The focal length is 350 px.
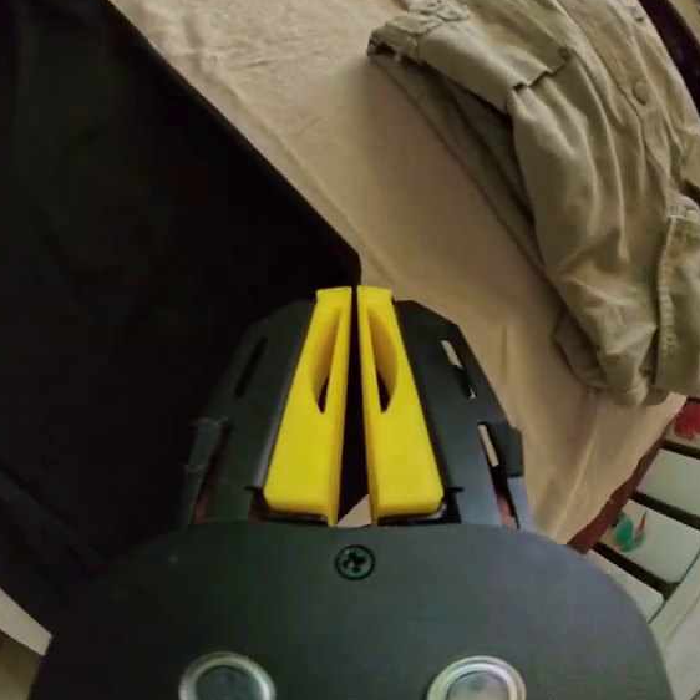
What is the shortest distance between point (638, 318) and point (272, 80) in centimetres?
33.4

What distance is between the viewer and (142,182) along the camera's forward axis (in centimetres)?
18.7

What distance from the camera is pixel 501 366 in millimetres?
256

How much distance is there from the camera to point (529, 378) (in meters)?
0.263

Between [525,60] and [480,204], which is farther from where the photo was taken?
[480,204]

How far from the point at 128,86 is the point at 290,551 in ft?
0.948

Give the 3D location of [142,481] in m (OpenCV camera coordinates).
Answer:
(-0.144, 0.097, 0.214)

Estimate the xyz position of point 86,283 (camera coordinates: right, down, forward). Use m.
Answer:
(-0.175, -0.038, 0.189)

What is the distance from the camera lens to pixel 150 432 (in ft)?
0.694

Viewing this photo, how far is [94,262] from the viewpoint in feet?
0.618

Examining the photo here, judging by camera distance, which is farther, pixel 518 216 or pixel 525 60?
pixel 518 216

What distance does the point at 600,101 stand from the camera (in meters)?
0.170

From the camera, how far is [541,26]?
0.156 m

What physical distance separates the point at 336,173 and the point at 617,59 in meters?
0.253

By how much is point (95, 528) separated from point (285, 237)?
0.866 ft

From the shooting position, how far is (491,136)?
207mm

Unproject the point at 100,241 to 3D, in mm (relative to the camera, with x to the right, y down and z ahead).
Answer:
(-166, -66, 187)

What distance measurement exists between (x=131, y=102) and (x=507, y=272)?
1.008ft

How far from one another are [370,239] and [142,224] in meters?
0.152

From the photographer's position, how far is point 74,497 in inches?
8.06

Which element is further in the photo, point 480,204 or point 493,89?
point 480,204
